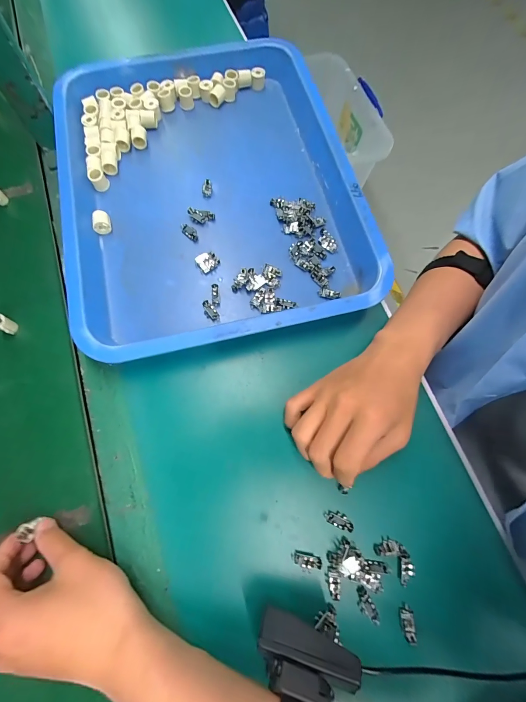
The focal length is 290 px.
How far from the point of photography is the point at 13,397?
0.301 m

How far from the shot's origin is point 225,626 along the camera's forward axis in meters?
0.242

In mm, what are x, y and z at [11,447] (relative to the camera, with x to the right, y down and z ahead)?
(-258, 99, 285)

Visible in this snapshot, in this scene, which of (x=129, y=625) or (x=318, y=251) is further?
(x=318, y=251)

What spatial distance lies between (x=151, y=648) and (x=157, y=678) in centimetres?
1.6

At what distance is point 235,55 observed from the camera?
43.7cm

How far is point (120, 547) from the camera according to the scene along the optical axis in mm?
258

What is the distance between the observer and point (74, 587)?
0.661 feet

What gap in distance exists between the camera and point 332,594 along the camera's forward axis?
0.256m

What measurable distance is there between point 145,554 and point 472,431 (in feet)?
1.202

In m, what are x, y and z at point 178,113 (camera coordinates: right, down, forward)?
(-0.125, -0.346, 0.432)

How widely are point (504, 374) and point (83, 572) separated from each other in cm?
36.7

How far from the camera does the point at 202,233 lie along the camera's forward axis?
14.20 inches

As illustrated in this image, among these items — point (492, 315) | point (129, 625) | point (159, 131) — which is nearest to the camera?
point (129, 625)

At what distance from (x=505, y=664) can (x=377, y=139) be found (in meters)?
1.167

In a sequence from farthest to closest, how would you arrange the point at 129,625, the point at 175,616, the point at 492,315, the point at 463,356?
1. the point at 463,356
2. the point at 492,315
3. the point at 175,616
4. the point at 129,625

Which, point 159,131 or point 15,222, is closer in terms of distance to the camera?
point 15,222

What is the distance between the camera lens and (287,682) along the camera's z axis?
0.599 feet

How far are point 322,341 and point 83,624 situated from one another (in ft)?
1.067

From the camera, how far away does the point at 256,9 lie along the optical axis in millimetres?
1028

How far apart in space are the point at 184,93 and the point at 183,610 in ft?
2.015

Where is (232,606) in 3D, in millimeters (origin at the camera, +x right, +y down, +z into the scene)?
(-27, 225, 250)

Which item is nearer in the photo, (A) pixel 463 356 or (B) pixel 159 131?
(A) pixel 463 356
